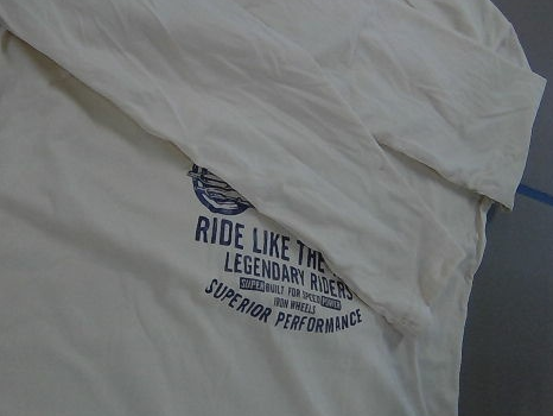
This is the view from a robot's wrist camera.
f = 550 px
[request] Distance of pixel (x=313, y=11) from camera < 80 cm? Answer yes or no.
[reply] Yes.
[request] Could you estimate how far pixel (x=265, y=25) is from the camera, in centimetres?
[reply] Maybe 38.2 cm.
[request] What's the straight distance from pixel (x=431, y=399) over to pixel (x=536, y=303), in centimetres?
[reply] Estimated: 16.8 cm.
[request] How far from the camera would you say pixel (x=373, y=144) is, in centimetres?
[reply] 43.2 cm, roughly.
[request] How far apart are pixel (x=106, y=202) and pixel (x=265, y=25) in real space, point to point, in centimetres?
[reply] My estimate is 17.0 cm.
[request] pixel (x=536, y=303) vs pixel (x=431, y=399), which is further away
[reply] Pixel (x=536, y=303).
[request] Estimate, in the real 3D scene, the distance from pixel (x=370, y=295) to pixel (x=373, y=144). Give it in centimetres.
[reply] My estimate is 11.5 cm.
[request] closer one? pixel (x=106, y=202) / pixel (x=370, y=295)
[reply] pixel (x=106, y=202)
